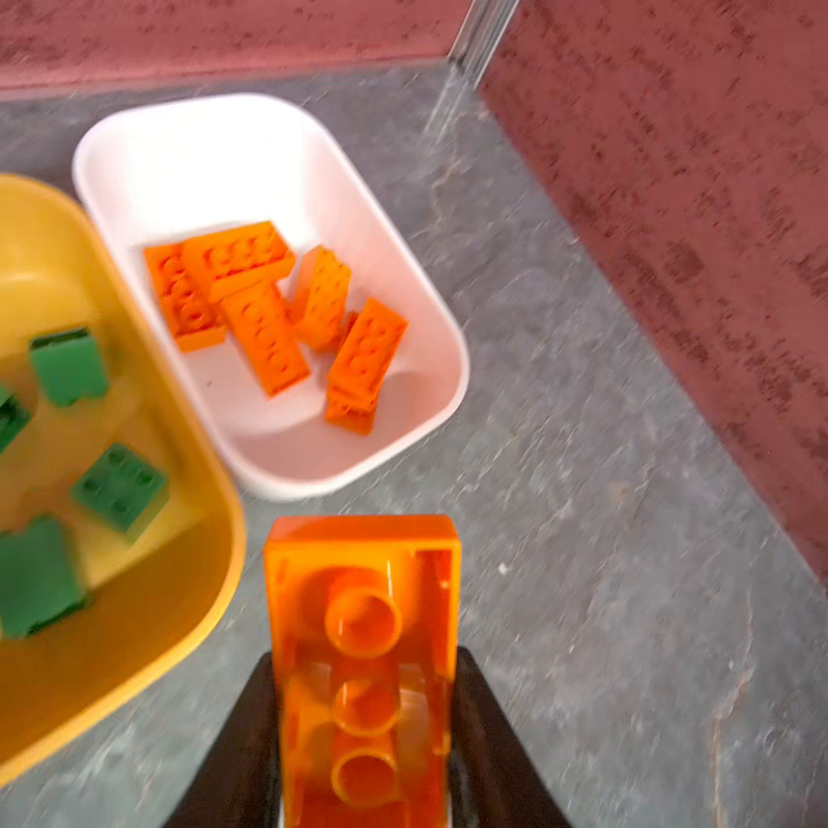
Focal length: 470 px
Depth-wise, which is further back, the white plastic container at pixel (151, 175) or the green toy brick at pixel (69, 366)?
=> white plastic container
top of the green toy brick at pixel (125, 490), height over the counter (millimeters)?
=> 45
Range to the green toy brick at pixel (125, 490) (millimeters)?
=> 224
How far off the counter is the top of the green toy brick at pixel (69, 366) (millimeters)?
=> 35
